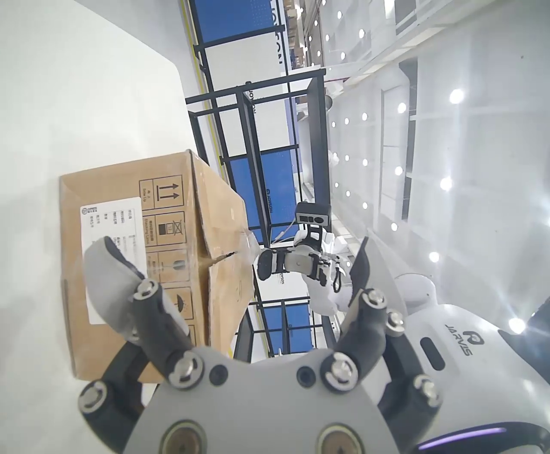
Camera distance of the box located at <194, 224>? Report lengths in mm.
209 mm
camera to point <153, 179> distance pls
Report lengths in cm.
21.2 cm
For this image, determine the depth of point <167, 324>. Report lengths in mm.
68 mm
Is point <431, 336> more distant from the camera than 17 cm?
yes
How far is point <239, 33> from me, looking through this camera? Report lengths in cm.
237.9 cm
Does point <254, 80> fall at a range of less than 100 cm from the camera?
no
